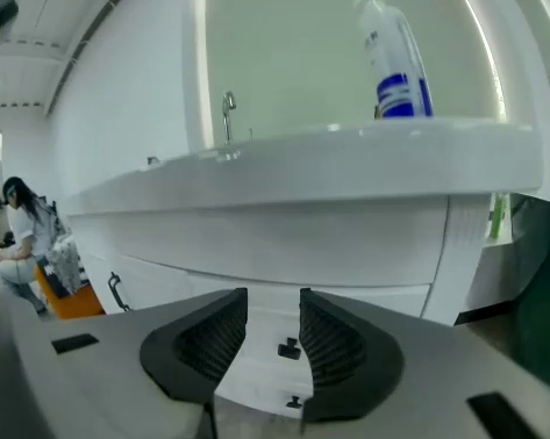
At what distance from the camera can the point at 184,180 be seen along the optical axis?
0.135 metres

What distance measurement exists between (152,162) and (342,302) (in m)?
0.877

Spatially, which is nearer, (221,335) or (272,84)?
(221,335)

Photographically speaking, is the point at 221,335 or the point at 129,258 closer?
the point at 221,335

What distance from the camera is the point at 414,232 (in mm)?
125

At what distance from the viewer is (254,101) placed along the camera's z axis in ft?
2.400

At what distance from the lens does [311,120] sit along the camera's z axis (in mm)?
698

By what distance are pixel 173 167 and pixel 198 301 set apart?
4.39 inches

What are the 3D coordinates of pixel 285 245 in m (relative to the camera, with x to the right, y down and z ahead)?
(0.010, 0.025, 0.166)

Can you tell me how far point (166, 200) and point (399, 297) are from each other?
0.243 meters

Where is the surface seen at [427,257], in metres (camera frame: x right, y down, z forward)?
(0.136, 0.036, 0.128)

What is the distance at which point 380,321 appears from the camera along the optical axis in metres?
0.066

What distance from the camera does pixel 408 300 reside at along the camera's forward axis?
0.469 feet

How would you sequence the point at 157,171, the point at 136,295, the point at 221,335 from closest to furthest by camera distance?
the point at 221,335 < the point at 157,171 < the point at 136,295

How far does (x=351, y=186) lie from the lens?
9.9 centimetres

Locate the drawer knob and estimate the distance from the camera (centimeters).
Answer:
(290,350), 19.8 centimeters

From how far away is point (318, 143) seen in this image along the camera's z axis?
0.097 m

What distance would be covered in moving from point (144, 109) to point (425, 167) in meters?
1.184

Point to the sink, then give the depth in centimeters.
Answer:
[364, 150], 9.1 centimeters
